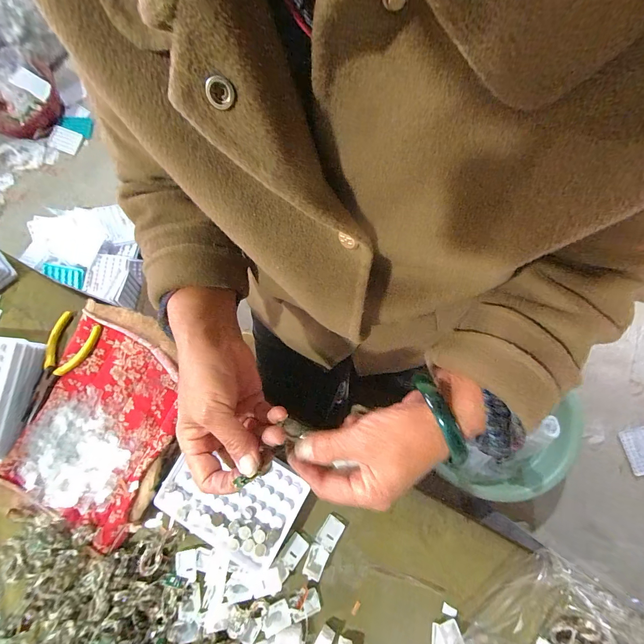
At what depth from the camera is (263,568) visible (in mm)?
294

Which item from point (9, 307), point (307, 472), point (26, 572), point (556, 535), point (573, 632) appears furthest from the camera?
point (556, 535)

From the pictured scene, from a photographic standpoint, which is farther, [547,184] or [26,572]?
[26,572]

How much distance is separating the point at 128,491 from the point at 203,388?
175mm

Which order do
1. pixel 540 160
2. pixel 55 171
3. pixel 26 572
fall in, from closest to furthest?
pixel 540 160
pixel 26 572
pixel 55 171

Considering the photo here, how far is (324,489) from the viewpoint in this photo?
23.8 centimetres

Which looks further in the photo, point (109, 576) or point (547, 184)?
point (109, 576)

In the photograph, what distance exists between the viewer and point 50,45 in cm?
125.7

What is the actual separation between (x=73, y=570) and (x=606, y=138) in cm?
51.2

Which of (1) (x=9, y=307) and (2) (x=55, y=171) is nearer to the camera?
(1) (x=9, y=307)

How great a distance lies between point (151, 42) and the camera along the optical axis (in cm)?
14.9

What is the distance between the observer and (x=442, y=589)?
0.992 feet

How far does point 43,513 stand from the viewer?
0.312 metres

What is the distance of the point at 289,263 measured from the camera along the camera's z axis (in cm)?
21.1

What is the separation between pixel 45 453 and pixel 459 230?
43.7cm

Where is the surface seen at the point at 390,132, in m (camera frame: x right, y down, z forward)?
(0.032, -0.089, 0.145)

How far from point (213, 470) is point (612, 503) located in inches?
46.89

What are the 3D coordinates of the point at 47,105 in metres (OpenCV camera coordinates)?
(-1.133, -0.897, 1.276)

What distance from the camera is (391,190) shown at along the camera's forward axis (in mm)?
172

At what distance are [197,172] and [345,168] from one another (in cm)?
9.0

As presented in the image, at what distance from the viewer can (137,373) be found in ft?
1.141

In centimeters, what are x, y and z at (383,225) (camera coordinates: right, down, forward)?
(3.9, -6.1, 19.7)

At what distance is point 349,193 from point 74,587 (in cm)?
44.3
